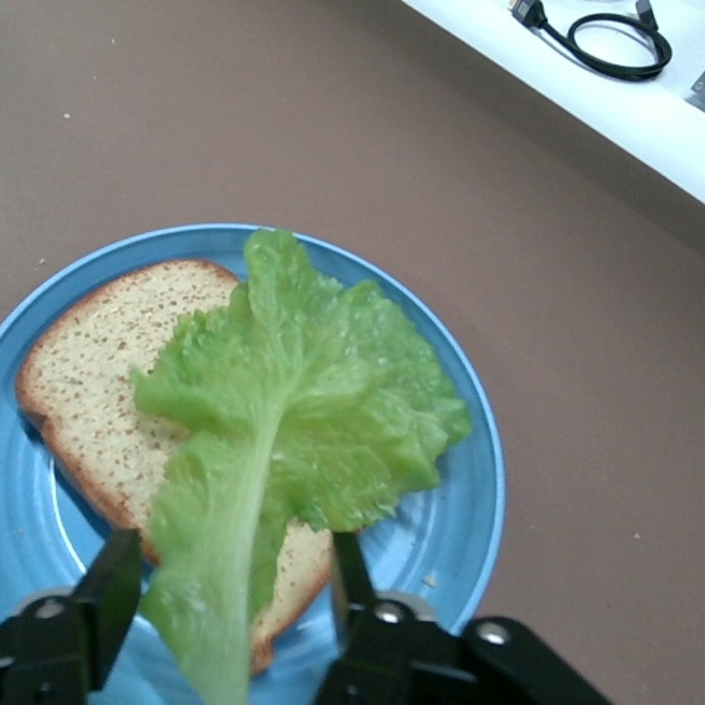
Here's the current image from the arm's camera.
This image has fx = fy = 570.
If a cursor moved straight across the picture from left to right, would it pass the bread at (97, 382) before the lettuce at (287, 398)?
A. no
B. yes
B
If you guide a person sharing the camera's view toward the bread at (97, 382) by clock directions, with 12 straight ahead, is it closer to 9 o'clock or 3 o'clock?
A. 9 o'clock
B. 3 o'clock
A
